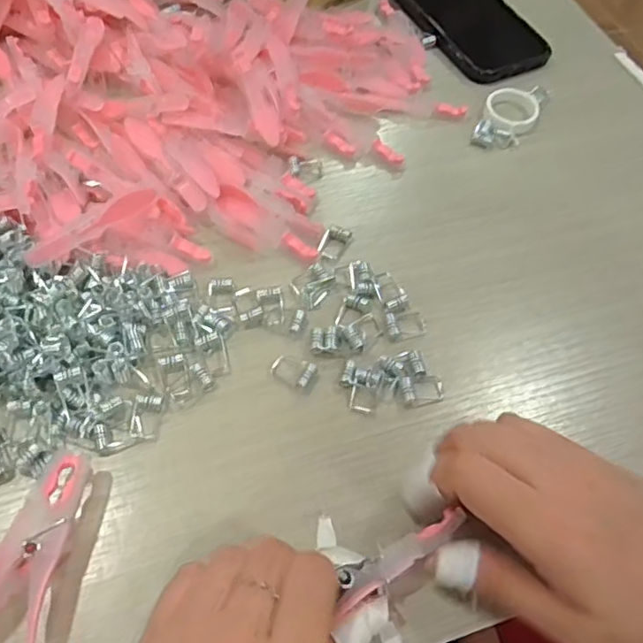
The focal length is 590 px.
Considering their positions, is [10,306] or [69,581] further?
[10,306]

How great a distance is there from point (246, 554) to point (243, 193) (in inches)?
8.46

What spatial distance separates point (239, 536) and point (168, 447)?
0.182 ft

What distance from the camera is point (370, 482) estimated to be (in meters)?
0.28

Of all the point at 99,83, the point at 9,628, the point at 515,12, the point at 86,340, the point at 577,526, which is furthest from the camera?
the point at 515,12

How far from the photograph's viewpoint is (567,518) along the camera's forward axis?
8.42 inches

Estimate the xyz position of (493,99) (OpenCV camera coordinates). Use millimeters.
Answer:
(123, -160, 431)

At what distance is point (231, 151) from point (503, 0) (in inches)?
11.38

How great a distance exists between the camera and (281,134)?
375 millimetres

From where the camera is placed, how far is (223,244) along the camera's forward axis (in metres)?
0.35

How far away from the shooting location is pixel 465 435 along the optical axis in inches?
9.88

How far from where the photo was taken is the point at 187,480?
282 millimetres

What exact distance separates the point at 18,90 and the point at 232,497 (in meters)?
0.30

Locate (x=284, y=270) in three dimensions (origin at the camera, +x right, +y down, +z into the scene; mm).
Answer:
(-22, -30, 342)

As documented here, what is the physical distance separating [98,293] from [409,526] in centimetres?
19.6

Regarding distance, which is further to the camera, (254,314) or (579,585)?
(254,314)

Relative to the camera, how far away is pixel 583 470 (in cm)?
23.9

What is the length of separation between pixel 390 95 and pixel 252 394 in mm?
249

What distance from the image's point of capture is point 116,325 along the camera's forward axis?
303 millimetres

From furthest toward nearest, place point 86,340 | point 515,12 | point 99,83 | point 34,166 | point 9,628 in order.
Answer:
point 515,12, point 99,83, point 34,166, point 86,340, point 9,628

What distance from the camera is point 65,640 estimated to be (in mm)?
239

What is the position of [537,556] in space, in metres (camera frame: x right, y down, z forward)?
(0.078, 0.085, 0.217)

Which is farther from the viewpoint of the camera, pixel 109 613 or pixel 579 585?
pixel 109 613
